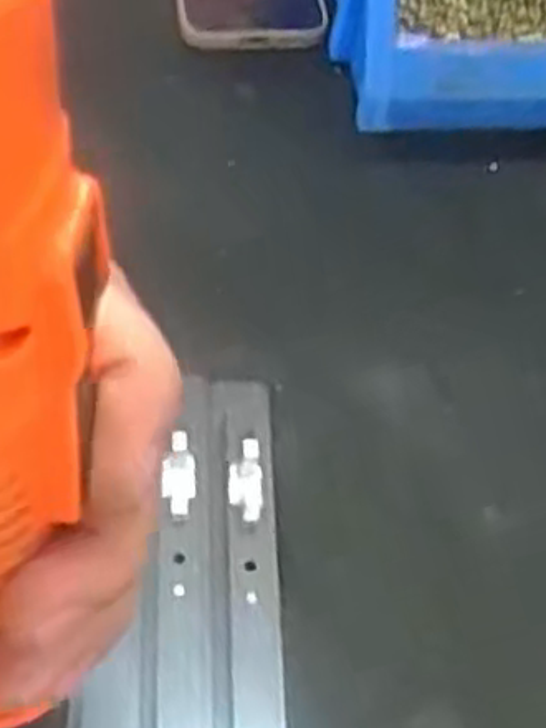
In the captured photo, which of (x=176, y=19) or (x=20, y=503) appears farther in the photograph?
(x=176, y=19)

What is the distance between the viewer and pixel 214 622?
0.361 meters

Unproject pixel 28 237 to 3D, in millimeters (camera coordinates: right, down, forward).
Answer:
(-31, -16, 132)

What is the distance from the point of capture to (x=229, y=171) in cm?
51.4

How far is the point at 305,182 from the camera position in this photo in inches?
20.68

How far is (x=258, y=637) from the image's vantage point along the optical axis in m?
0.361

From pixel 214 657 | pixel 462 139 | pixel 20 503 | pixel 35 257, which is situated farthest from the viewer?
pixel 462 139

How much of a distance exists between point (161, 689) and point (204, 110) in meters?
0.294

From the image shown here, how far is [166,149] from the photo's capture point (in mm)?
516

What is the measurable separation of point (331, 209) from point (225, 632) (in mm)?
240

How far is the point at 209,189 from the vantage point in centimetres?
51.6

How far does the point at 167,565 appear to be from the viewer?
0.372 meters

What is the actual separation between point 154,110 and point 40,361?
0.392m

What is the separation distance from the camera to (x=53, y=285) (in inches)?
5.56

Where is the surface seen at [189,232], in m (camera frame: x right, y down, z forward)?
(-0.041, -0.065, 0.520)

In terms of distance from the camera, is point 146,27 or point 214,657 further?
point 146,27

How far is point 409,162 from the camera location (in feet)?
1.717

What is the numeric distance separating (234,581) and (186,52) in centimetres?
29.3

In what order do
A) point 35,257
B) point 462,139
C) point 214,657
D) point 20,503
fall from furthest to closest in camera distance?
point 462,139
point 214,657
point 20,503
point 35,257

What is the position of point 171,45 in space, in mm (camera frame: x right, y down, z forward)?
(-52, -164, 538)

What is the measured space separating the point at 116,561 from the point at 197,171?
1.138 ft

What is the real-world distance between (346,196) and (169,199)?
8.8 centimetres

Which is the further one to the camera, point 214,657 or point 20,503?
point 214,657
